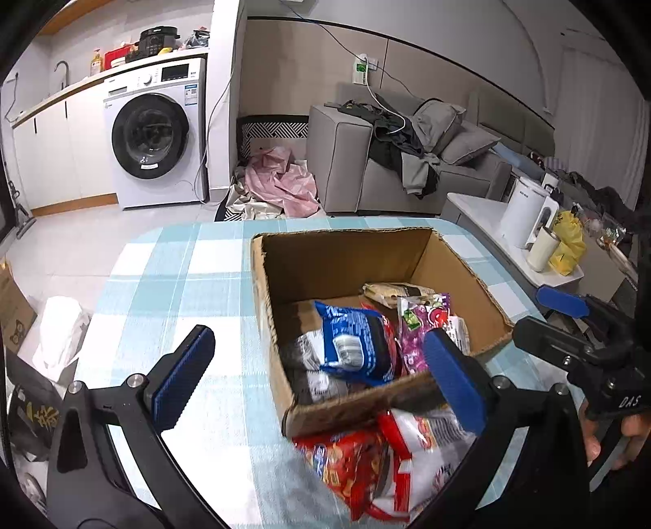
> I want to know how far the point at (386, 394) is from the camera. Reply in plain English.
The camera depth at the point at (386, 394) is 4.9 inches.
> Depth estimate for the point at (453, 145), please. Reply in plain English.
Measured from the camera, the point at (453, 145) is 54.3 inches away.
> Find the distance between the point at (305, 370) and the point at (310, 195). Reply in plain English.
The real-world distance between the point at (305, 370) and the point at (310, 195) is approximately 52.9 inches.
> Is the point at (420, 139) nearer than 21 inches to the camera or not? (Y/N)
N
